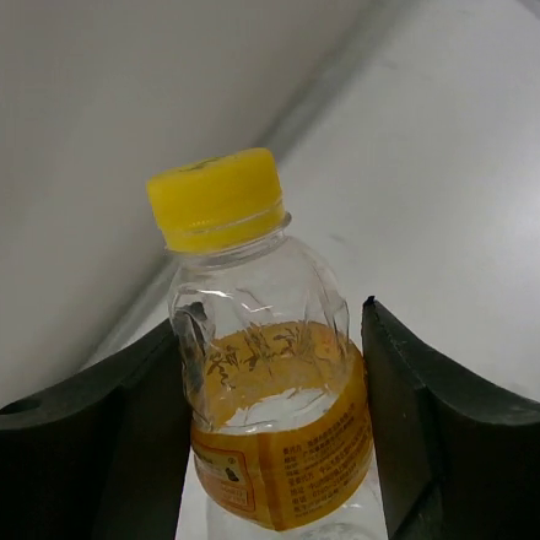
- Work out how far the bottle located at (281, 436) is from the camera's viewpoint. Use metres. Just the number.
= 0.107
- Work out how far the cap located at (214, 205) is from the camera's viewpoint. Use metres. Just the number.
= 0.108
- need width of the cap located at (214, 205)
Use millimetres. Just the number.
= 21
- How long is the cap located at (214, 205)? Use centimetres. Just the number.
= 3.0
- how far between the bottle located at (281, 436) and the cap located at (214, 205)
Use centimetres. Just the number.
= 5.3
